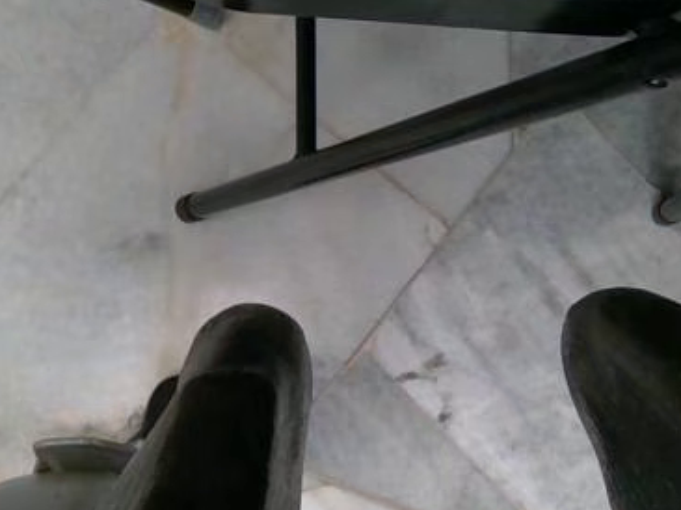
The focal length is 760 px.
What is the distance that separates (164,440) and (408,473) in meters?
0.63

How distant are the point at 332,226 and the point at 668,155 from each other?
33.1 cm

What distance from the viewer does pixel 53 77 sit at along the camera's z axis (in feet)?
2.11

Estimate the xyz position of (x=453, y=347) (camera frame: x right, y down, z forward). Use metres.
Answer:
(0.103, 0.085, 0.677)

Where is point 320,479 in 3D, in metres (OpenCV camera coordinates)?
(-0.018, 0.201, 0.656)

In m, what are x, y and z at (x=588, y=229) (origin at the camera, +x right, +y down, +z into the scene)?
(0.233, -0.023, 0.700)

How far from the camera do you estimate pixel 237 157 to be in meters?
0.66

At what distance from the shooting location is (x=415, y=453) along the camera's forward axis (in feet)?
2.19

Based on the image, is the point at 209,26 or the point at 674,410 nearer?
the point at 674,410

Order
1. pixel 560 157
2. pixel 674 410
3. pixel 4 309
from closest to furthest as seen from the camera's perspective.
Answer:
pixel 674 410 → pixel 4 309 → pixel 560 157

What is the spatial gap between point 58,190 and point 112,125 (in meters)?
0.07

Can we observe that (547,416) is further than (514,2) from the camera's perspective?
Yes

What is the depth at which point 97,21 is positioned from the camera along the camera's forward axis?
0.65 metres

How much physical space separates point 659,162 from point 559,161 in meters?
0.10

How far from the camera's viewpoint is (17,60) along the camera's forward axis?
642 millimetres

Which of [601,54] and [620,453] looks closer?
[620,453]

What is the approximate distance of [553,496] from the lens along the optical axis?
0.68 meters

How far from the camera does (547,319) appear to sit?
689 mm

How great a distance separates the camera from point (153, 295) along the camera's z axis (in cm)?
64.9

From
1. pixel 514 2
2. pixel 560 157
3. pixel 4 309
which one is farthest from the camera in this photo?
pixel 560 157

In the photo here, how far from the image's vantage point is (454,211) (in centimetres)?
68.6

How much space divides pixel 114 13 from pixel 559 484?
57.6 cm
